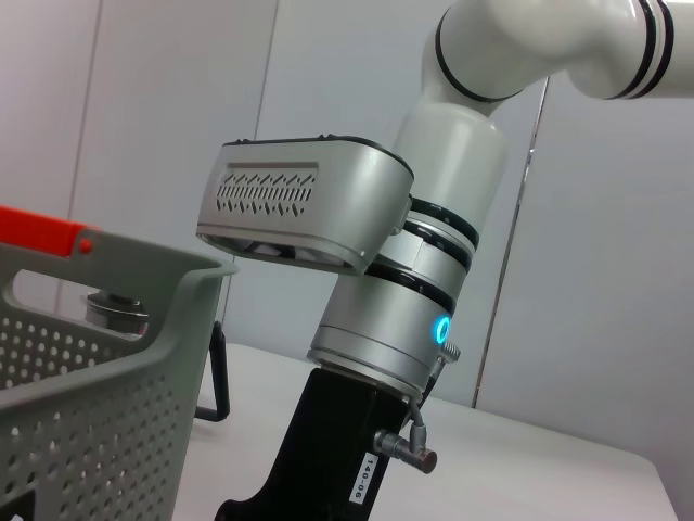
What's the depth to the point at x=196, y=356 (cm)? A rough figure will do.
35 cm
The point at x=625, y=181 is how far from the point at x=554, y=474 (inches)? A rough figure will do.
15 in
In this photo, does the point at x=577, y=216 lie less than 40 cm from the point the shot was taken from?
No
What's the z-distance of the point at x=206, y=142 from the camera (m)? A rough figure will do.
0.93 m
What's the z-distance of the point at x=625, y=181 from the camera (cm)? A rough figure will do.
82 cm
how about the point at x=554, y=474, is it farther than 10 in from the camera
Yes
